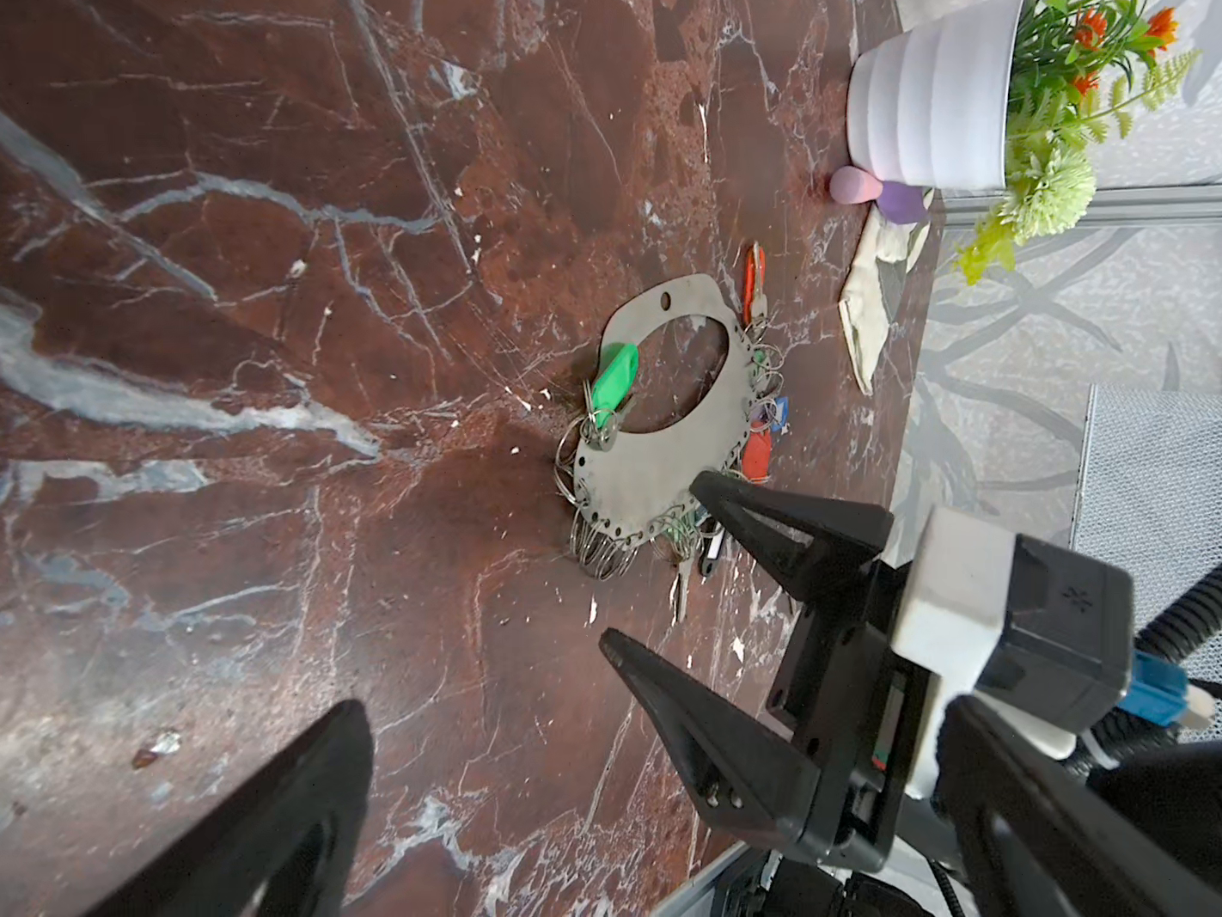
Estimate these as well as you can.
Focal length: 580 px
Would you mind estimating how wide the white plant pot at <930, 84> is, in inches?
4.5

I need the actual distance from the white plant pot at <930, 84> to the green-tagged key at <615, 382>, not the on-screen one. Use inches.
13.3

